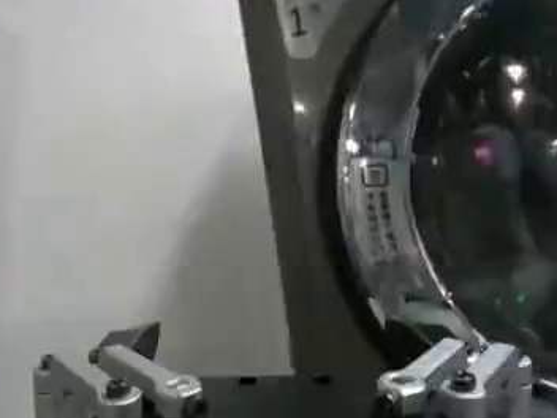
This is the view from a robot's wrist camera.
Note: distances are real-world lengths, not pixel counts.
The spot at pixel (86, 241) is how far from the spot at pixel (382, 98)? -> approx 102.0 centimetres
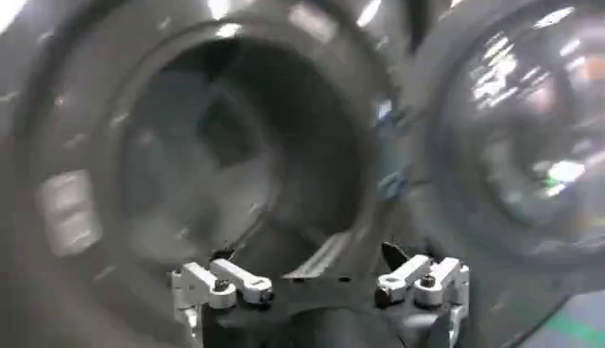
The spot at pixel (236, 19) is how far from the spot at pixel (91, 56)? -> approx 16.6 centimetres
